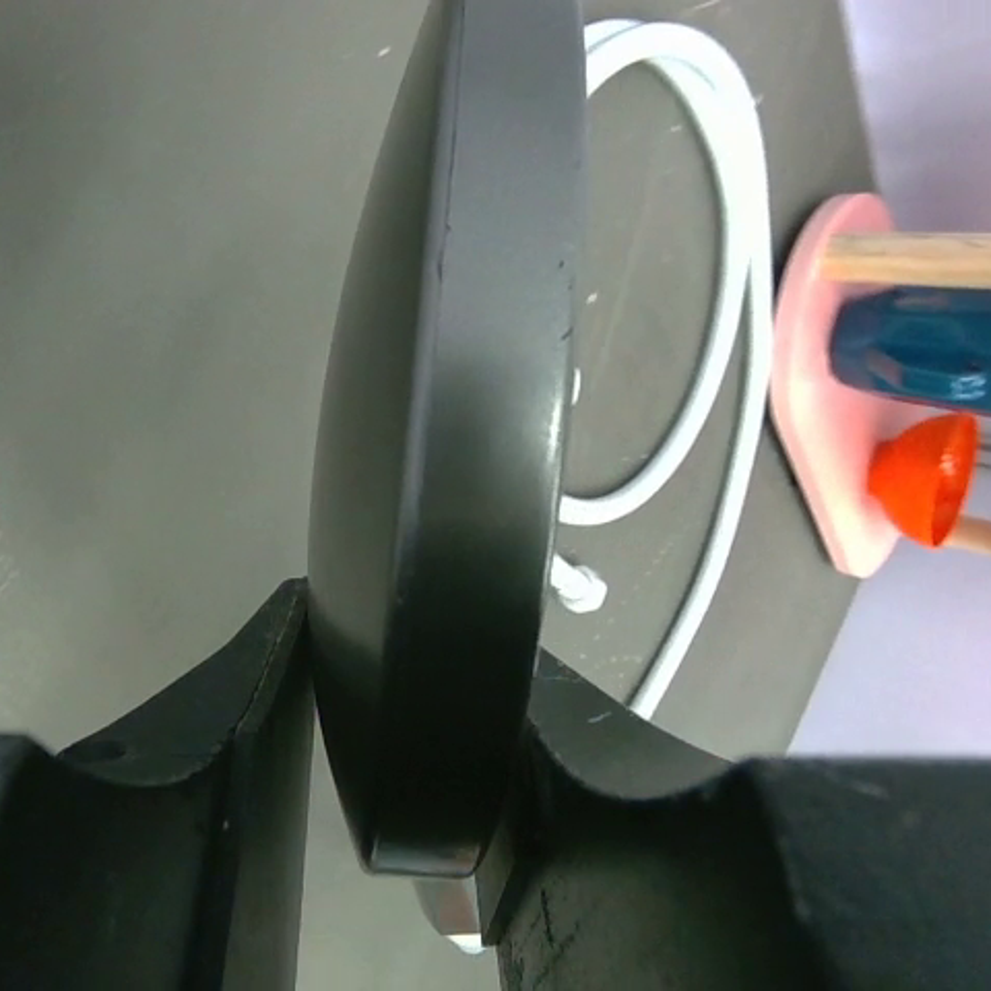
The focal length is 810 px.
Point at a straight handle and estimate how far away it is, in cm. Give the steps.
Pixel: (899, 259)
Edge pixels: (926, 234), (926, 285)
Apparent size = 285 - 234 = 51 px
True size ≈ 3.0 cm
Depth = focal length · true size / apparent size = 810 · 3.0 / 51 = 47.6 cm
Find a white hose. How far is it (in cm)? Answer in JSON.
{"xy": [696, 67], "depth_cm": 38.4}
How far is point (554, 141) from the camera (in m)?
0.076
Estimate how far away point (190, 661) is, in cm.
29.4
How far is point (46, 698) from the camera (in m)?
0.260
